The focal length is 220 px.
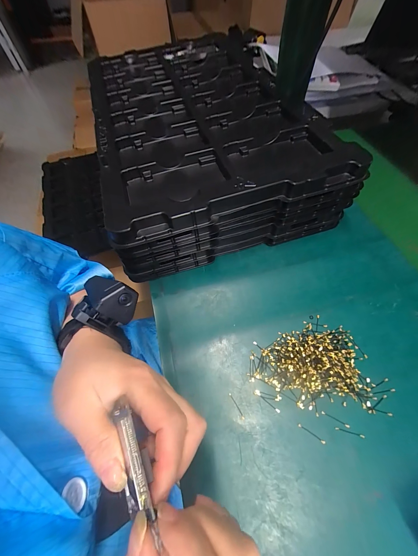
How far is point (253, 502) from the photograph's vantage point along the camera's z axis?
0.197m

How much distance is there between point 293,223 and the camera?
315 mm

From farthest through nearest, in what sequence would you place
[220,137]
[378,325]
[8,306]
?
[220,137] → [378,325] → [8,306]

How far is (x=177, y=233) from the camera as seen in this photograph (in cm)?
26.2

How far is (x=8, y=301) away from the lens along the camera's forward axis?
0.549 feet

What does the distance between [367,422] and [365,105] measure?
0.741 m

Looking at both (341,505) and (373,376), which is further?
(373,376)

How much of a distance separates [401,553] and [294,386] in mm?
135

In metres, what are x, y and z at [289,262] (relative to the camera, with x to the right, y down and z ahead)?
(0.115, -0.022, 0.321)

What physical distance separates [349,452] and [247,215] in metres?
0.271

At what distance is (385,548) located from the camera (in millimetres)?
180

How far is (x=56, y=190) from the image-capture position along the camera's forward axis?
850 millimetres

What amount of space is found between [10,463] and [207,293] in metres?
0.227

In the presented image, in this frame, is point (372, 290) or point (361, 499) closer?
point (361, 499)

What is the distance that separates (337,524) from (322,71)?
0.740 meters

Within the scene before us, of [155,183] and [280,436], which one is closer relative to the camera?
[280,436]

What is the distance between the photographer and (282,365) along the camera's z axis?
0.815 feet

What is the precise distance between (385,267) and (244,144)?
262 millimetres

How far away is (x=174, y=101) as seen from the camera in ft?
1.290

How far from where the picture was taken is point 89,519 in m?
0.161

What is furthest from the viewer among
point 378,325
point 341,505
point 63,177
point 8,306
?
point 63,177

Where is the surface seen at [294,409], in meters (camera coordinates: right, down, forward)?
(0.088, 0.136, 0.229)

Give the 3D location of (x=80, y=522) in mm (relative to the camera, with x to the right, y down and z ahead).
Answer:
(-88, 167, 152)
